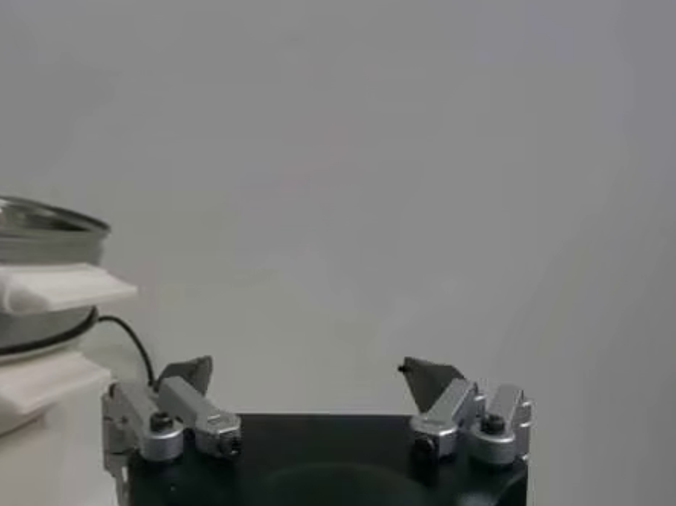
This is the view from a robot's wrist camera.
How far does the camera sit from pixel (x=133, y=247)? Use inches. Roughly is fine. Digits only.
=> 25
How far back from the lens is pixel (x=69, y=125)? Use inches. Roughly is fine. Digits only.
=> 25
Give the depth of pixel (x=208, y=223) relative to the camera. Use inches. Roughly is fine. Digits only.
=> 24
Tell me the distance between pixel (x=267, y=477) and pixel (x=69, y=125). Use inches. Roughly is fine. Digits only.
=> 26
Could you tell me how far apart pixel (x=635, y=63) and pixel (x=124, y=340) really are? Use inches. Roughly is fine. Digits only.
=> 25
